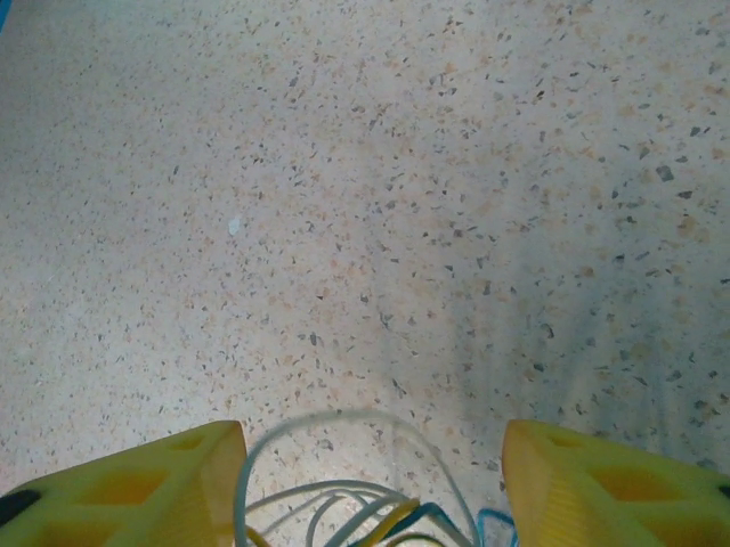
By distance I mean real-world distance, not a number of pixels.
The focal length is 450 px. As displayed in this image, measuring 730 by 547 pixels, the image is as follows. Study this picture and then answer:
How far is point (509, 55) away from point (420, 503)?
0.15 metres

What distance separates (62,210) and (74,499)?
306 mm

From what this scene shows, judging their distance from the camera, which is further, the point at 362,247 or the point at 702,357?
the point at 362,247

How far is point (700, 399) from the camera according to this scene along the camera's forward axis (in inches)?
4.14

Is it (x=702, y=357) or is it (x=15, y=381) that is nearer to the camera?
(x=702, y=357)

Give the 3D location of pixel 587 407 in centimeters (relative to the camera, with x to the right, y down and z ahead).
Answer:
(5.9, 3.4, 11.8)

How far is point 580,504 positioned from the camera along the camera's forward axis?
0.06 meters

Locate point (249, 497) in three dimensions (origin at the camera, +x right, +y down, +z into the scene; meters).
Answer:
(-0.046, 0.086, 0.173)

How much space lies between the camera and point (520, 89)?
0.470 feet

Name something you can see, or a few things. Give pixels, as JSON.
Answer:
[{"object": "cables", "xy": [365, 503]}]

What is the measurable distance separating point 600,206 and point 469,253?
0.130 feet

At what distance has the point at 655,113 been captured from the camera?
12.1 centimetres

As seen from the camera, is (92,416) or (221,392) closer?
(221,392)

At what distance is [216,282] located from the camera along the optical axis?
20.6 cm

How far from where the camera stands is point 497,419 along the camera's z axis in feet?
0.42

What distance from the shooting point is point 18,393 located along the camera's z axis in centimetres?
29.2

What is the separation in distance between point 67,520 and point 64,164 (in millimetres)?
332

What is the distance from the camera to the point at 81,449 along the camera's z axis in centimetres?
24.1
